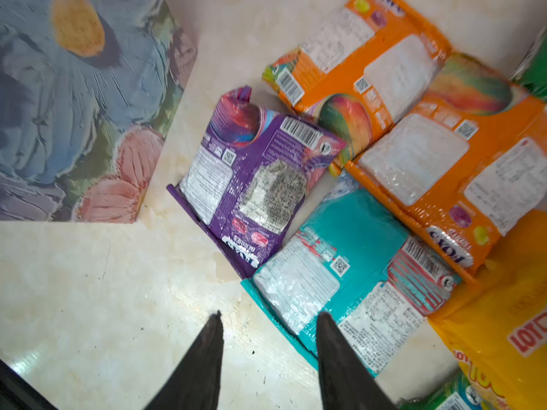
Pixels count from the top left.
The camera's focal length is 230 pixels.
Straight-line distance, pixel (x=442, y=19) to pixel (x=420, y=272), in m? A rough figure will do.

Straight line: 0.24 m.

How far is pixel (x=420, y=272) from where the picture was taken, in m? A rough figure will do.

Roughly 0.19 m.

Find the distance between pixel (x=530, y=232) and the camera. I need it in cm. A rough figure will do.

Roughly 19 cm.

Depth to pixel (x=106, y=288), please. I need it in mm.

Roughly 260 mm from the viewpoint.

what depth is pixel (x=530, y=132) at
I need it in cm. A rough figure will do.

It's 18 cm away.

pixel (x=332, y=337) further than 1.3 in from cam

yes

